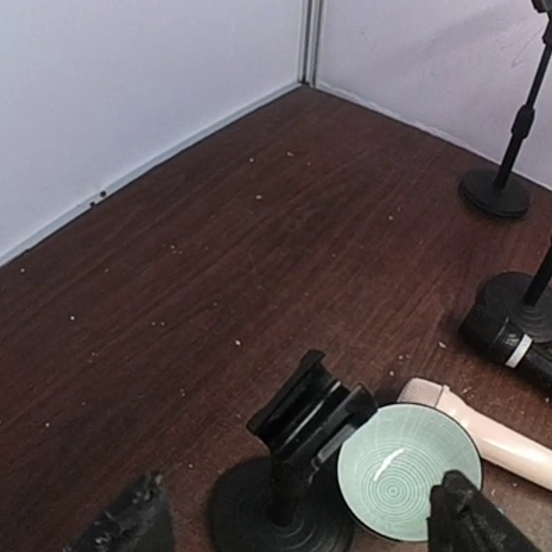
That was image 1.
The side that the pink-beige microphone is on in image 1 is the right.
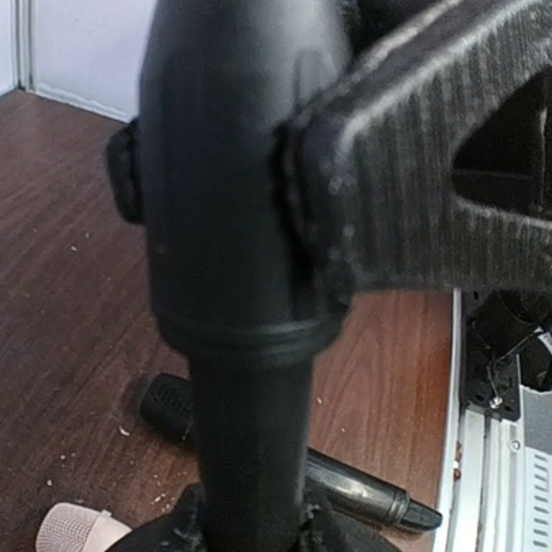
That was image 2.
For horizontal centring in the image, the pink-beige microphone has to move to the right.
